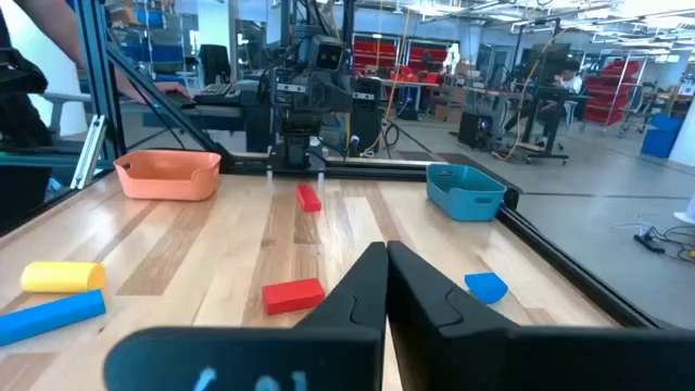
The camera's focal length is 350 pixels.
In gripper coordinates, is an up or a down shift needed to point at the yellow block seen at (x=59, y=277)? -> Down.
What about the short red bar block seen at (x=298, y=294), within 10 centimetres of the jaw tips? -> Nope.
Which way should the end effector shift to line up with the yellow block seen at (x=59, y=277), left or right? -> Left.
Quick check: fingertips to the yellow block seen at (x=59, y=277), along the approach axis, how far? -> About 19.4 centimetres.
